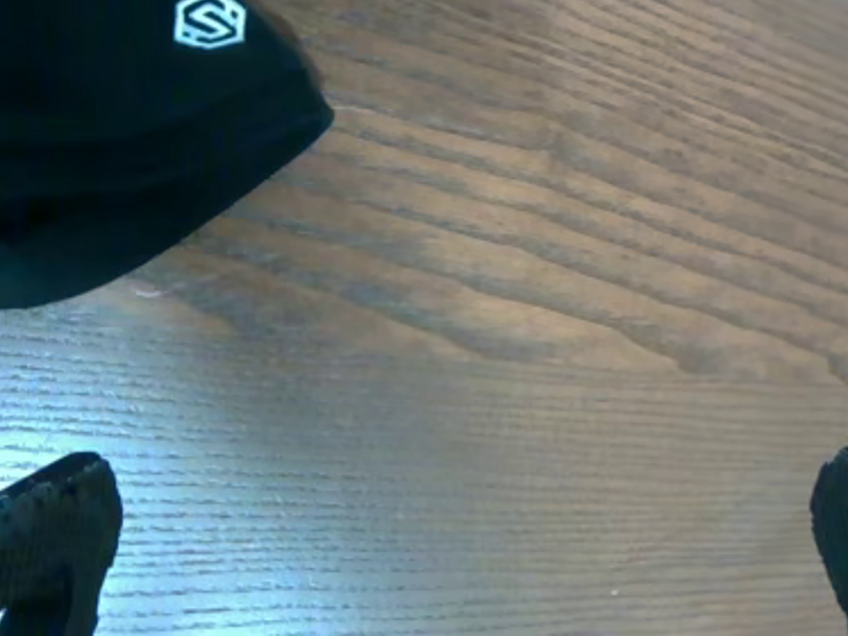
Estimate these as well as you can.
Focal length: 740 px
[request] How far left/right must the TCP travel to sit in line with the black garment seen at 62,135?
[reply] Probably 10 centimeters left.
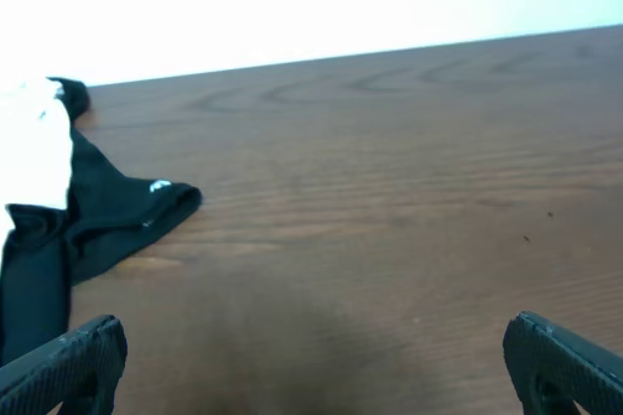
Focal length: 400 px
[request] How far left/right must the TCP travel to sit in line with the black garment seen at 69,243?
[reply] Probably 18 centimeters left.
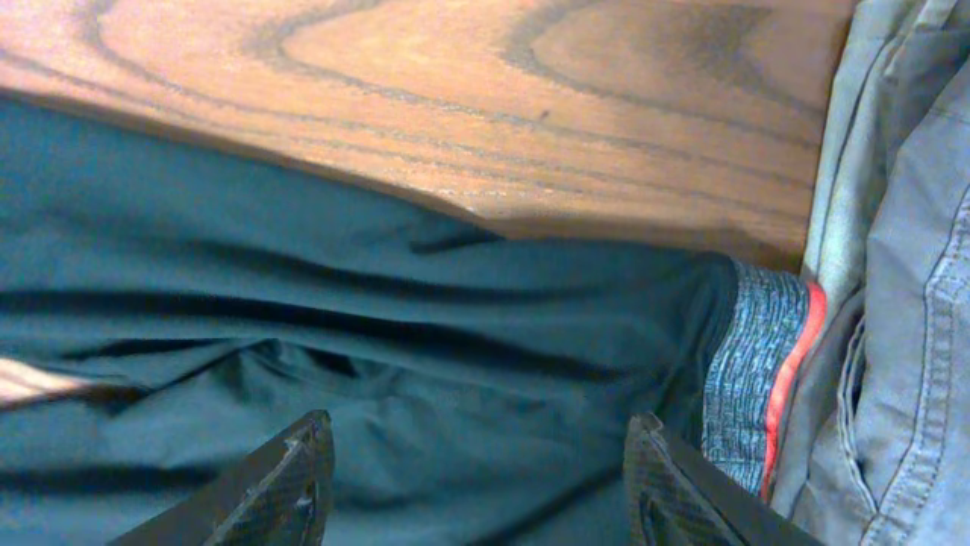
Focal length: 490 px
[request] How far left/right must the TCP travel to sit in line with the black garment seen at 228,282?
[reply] Probably 14 centimeters left.
